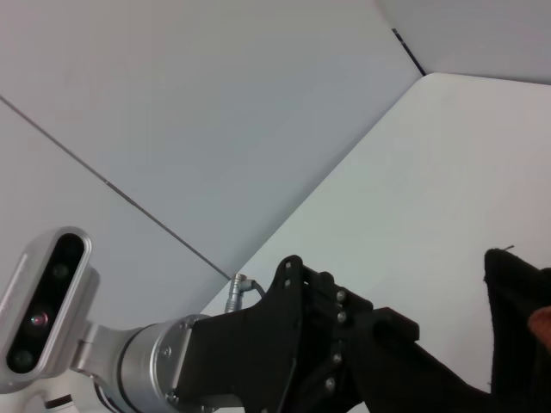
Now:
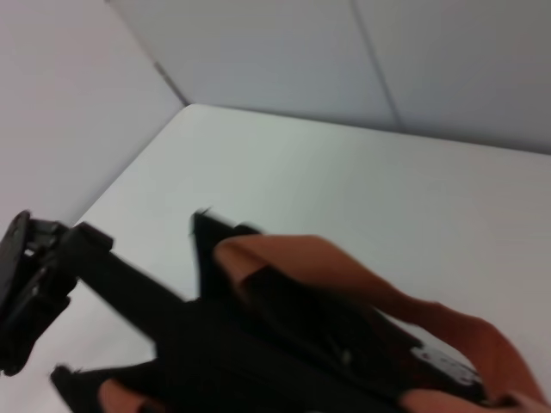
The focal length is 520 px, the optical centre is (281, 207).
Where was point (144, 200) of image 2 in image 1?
[376, 182]
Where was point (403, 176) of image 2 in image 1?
out of view
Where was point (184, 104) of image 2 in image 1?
[422, 73]
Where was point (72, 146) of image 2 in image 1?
[304, 122]
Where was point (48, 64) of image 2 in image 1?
[287, 36]
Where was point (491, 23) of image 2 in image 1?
out of view
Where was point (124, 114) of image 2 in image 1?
[357, 87]
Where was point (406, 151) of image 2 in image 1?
out of view
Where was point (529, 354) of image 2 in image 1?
out of view
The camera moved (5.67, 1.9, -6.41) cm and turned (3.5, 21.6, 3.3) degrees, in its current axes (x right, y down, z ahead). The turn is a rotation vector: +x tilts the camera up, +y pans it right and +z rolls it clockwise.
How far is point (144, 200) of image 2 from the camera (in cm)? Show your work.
Same point in image 1: (376, 182)
Lens distortion: small
Corrected for the turn = (376, 182) rotated by (-3.5, -21.6, -3.3) degrees = (177, 214)
Disparity in x = 177 - 144 = 33 px
Pixels from centre = 177 - 281 = -104 px
Depth = (focal length * move right - pixels from centre * move ahead) / disparity = (520 * 5.67 - (-104) * (-6.41)) / 33 = (2948.4 - 666.64) / 33 = 2281.76 / 33 = 69.1 cm
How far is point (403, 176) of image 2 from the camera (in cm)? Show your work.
Same point in image 1: out of view, so can't triangulate
Depth by eye: about 50.7 cm
